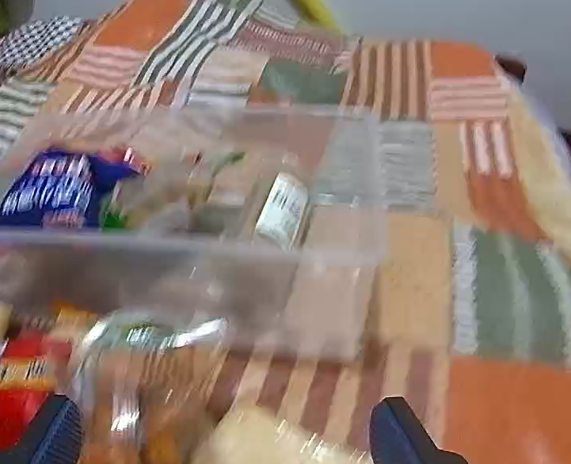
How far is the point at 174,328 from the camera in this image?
22.3cm

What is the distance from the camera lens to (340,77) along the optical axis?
658 mm

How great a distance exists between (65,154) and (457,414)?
25.9cm

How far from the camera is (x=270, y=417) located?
0.185 meters

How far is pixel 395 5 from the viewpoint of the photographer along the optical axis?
1.456 metres

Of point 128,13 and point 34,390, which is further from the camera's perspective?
point 128,13

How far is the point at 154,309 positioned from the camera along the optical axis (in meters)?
0.245

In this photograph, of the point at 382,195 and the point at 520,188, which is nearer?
the point at 382,195

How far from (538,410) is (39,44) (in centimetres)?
115.6

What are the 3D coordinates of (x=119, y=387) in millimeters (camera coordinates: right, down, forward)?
(-58, 54, 159)

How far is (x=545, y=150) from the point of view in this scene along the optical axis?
53.0cm

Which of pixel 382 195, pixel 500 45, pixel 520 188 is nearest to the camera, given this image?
pixel 382 195

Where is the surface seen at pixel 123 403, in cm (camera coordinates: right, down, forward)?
(-5.5, 5.8, 15.3)

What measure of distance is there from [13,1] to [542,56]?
76.71 inches

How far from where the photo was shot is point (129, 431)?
0.145 metres

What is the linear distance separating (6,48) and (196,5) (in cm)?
55.4

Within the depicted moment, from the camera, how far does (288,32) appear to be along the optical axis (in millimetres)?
813

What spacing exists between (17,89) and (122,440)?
0.663 meters

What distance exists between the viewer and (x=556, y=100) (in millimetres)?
1548

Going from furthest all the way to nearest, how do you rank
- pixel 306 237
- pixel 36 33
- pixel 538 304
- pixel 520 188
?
pixel 36 33
pixel 520 188
pixel 306 237
pixel 538 304

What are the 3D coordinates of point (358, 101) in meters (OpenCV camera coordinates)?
(0.099, -0.174, 0.634)

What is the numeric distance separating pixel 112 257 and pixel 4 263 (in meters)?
0.073

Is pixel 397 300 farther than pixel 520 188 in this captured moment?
No
